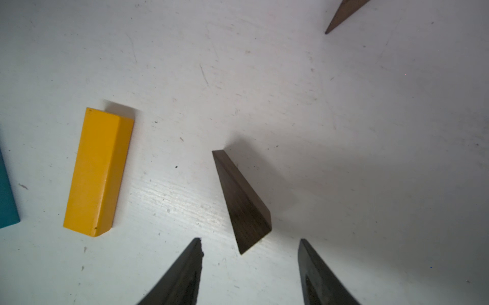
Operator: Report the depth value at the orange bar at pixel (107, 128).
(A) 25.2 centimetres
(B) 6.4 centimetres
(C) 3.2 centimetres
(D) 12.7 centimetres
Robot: (D)
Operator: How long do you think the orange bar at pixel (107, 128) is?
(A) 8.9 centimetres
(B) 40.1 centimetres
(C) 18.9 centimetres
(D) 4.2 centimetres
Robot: (A)
